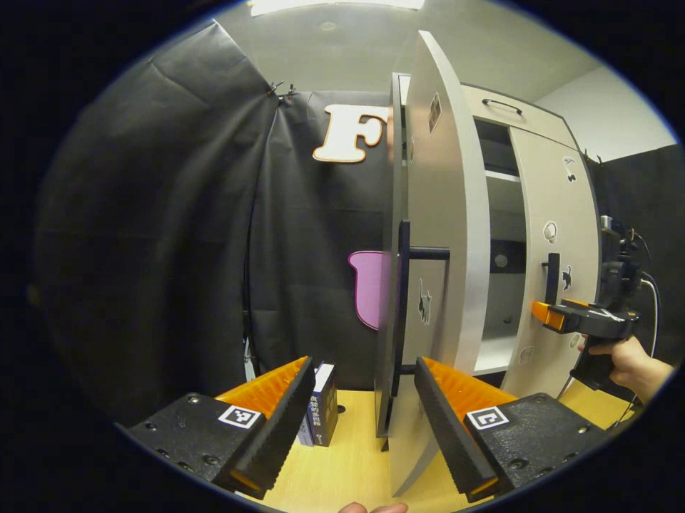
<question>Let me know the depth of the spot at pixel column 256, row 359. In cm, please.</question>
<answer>65.5 cm</answer>
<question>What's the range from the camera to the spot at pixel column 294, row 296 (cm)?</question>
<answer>67.0 cm</answer>
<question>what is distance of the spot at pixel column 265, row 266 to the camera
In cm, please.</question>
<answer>65.9 cm</answer>
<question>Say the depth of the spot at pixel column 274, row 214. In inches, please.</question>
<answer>26.5 in</answer>
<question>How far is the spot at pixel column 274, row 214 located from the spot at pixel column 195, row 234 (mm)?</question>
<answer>261 mm</answer>
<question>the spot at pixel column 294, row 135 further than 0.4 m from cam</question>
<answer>yes</answer>
